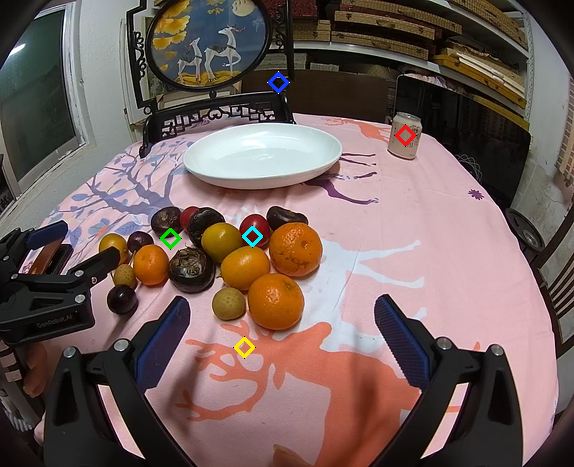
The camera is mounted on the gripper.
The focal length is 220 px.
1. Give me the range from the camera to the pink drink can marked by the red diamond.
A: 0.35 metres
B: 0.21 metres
A: 0.35 metres
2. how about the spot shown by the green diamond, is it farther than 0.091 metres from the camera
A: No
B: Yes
B: Yes
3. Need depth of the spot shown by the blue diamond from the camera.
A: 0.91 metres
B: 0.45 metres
B: 0.45 metres
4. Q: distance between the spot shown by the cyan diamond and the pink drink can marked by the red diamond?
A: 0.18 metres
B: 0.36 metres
B: 0.36 metres
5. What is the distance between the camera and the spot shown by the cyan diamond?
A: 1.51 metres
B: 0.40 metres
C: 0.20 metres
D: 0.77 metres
C: 0.20 metres
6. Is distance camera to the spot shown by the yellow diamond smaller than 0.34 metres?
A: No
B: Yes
B: Yes
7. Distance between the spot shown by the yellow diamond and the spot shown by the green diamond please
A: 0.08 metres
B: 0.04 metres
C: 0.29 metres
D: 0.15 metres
D: 0.15 metres
